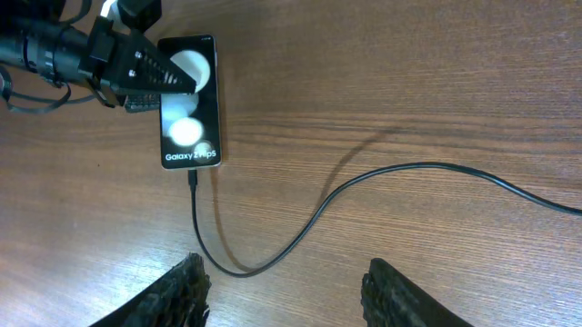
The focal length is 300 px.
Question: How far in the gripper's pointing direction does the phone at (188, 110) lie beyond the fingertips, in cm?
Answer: 28.5 centimetres.

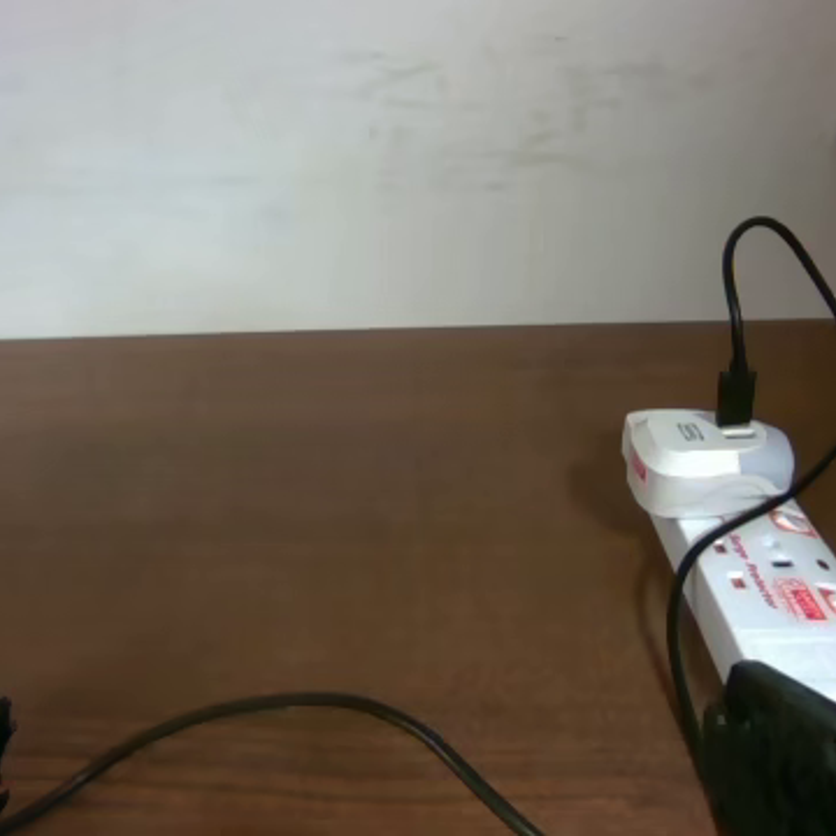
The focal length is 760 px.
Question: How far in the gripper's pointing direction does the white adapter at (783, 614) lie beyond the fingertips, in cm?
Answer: 16.6 centimetres.

